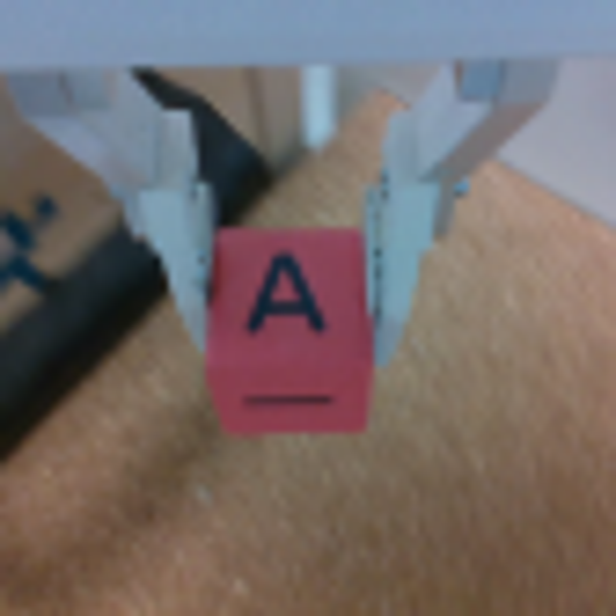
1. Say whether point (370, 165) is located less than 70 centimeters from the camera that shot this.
yes
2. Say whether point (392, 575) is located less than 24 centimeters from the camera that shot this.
no
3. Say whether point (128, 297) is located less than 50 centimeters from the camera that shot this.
yes
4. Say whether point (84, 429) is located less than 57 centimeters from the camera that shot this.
yes
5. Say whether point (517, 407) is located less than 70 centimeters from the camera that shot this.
yes
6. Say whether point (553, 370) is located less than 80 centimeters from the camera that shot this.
yes
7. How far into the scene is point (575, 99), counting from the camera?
~48.3 centimeters
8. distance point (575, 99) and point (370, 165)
~13.5 centimeters
